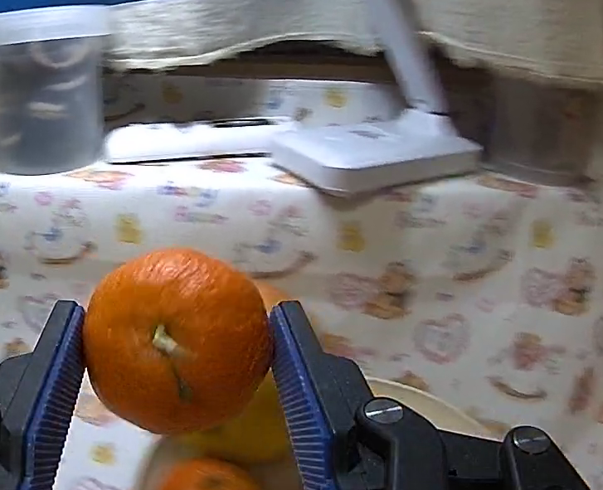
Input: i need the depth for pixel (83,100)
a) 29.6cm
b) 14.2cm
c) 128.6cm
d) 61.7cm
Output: a) 29.6cm
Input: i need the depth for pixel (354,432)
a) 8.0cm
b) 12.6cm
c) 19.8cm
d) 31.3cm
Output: a) 8.0cm
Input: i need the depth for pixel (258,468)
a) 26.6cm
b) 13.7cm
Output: a) 26.6cm
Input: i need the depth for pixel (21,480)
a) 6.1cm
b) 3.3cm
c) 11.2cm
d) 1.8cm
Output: a) 6.1cm
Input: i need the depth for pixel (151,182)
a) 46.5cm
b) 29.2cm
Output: b) 29.2cm
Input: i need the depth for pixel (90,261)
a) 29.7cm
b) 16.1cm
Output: a) 29.7cm
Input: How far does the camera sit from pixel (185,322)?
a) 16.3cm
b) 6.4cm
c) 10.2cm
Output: c) 10.2cm
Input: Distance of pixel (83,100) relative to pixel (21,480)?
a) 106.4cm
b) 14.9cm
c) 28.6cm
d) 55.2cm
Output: c) 28.6cm
